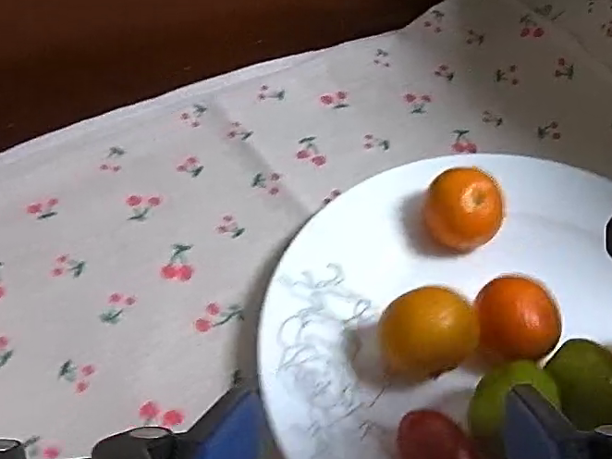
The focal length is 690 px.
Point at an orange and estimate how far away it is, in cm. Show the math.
Position in the image: (463, 199)
Opposite edges: (463, 167), (463, 251)
Size in pixels = 251 - 167 = 84 px
True size ~ 3.3 cm
Depth = focal length * true size / size in pixels = 690 * 3.3 / 84 = 27.1 cm
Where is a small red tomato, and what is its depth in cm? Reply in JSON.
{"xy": [437, 453], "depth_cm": 20.5}
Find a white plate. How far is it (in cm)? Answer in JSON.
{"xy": [335, 407], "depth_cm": 22.1}
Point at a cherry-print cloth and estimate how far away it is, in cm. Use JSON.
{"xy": [67, 291], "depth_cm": 24.7}
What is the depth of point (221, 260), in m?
0.27
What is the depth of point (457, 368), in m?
0.24
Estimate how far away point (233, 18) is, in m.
0.35
